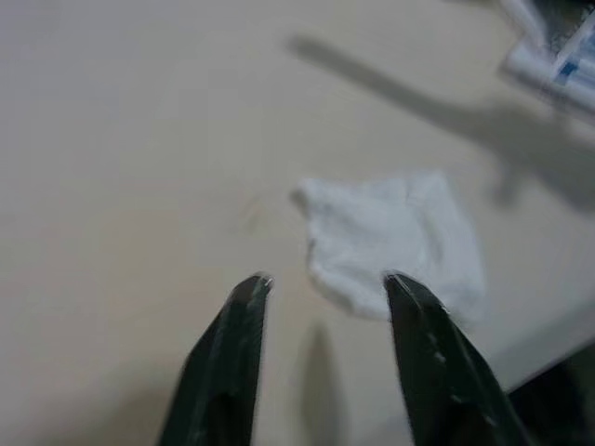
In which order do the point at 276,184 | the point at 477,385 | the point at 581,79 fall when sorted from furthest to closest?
the point at 581,79 → the point at 276,184 → the point at 477,385

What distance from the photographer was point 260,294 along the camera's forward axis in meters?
0.095

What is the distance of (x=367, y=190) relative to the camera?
221 mm

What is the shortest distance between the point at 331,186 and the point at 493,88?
0.553 feet

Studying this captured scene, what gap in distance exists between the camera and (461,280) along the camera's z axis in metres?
0.196

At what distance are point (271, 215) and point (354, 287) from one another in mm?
58

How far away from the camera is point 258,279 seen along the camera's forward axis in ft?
0.332

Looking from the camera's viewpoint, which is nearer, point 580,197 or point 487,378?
point 487,378

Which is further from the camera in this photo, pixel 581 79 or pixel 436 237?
pixel 581 79

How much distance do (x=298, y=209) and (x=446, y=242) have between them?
0.082m

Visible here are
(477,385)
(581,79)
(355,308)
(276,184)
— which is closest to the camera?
(477,385)

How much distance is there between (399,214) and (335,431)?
0.379 feet

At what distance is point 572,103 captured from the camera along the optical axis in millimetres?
279

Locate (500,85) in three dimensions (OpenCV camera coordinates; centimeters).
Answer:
(15.6, -10.7, 29.5)

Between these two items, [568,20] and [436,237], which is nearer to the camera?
[436,237]

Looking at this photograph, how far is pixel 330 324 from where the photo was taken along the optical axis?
0.175m

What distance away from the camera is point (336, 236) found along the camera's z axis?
20.3cm

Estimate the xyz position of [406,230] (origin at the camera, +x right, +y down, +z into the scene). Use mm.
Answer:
(59, 5, 209)

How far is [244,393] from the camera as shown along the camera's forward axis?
0.070m

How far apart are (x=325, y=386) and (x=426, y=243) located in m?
0.093

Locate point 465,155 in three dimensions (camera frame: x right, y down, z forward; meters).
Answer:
(0.107, -0.043, 0.245)

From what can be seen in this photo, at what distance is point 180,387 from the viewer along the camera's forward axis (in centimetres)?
6.8

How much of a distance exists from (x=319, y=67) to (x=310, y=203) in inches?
4.99
